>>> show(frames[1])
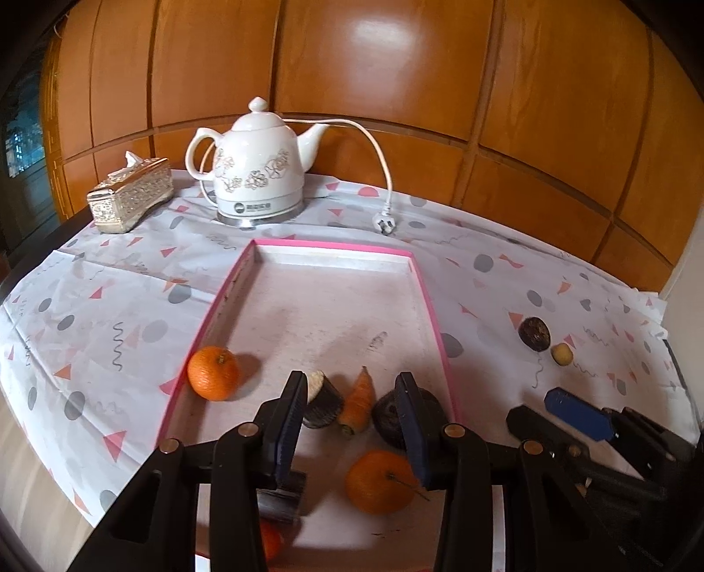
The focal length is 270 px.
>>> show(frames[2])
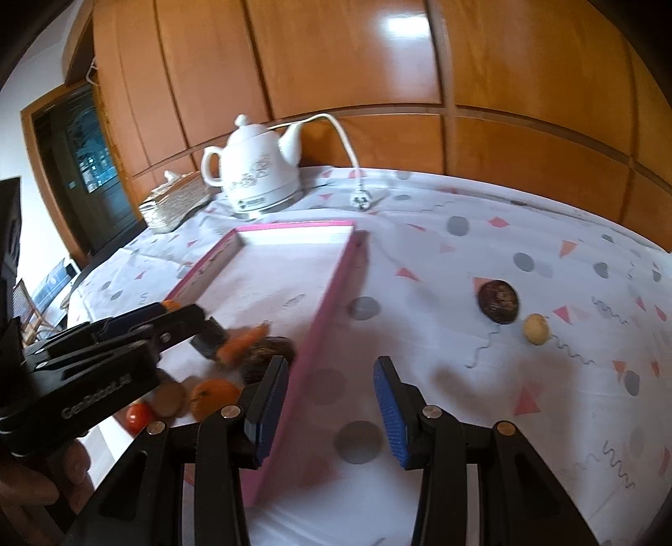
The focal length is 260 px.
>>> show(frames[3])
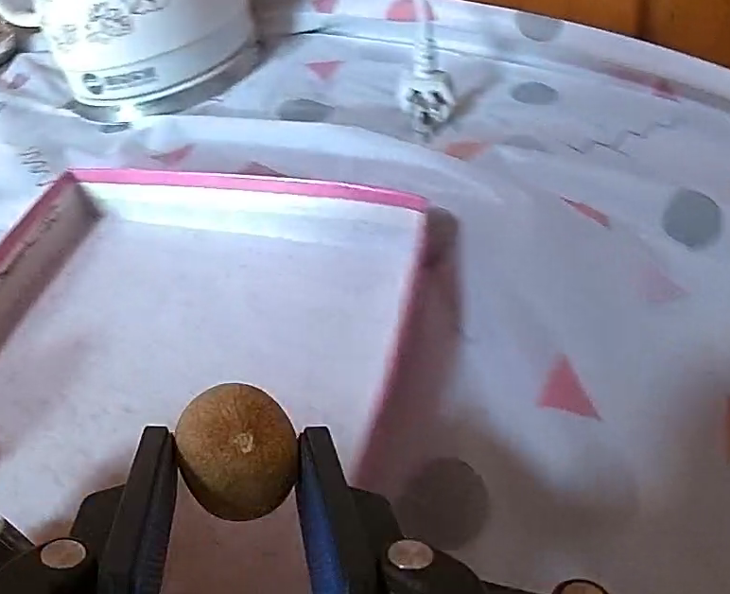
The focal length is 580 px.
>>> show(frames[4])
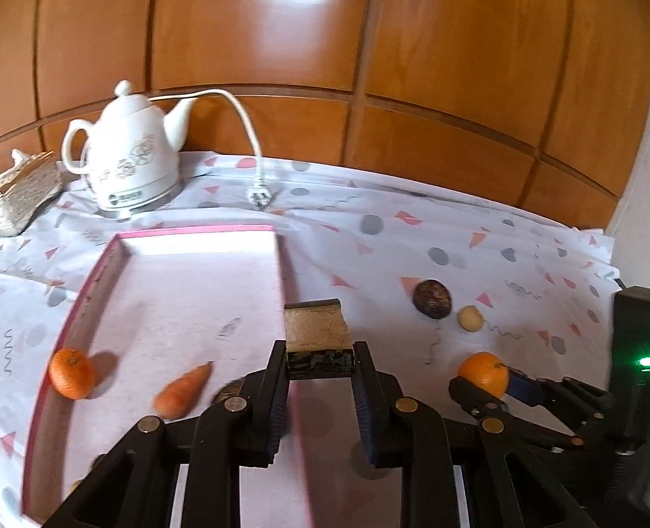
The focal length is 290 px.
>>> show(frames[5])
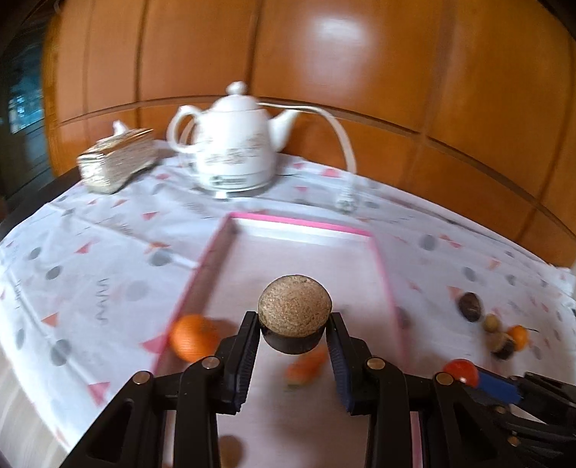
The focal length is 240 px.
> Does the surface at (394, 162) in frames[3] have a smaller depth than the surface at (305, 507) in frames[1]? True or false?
false
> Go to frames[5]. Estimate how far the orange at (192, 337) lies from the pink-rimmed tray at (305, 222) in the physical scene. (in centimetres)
19.8 cm
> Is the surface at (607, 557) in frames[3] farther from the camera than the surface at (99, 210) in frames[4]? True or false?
false
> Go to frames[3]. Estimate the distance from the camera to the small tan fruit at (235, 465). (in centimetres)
10.4 cm
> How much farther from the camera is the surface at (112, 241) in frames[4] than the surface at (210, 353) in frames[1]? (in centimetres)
8.7 cm
